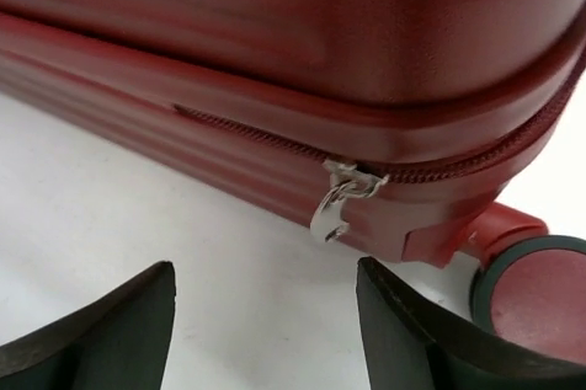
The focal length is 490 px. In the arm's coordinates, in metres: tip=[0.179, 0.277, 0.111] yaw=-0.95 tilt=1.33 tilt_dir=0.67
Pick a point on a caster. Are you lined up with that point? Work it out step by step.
Caster: at (555, 295)
Spot straight below the gripper: (307, 328)
Offset right in the picture ≈ 0.094 m
Offset up in the picture ≈ -0.002 m
Picture right, in the arm's axes = (cos(yaw), sin(yaw)) = (cos(-0.95), sin(-0.95)) = (0.582, -0.813)
Picture up, in the arm's axes = (-sin(yaw), cos(yaw)) = (0.813, 0.582)
Move = offset right * picture right + offset up * picture up = 0.094 * (0.582, -0.813) + (-0.002) * (0.813, 0.582) = (0.053, -0.078) m
Goal = tip + move = (0.179, 0.277) + (0.053, -0.078) = (0.232, 0.199) m
Length of the move = sqrt(0.053^2 + (-0.078)^2) = 0.094 m
Lined up (within 0.02 m)? 0.094 >= 0.02, so no
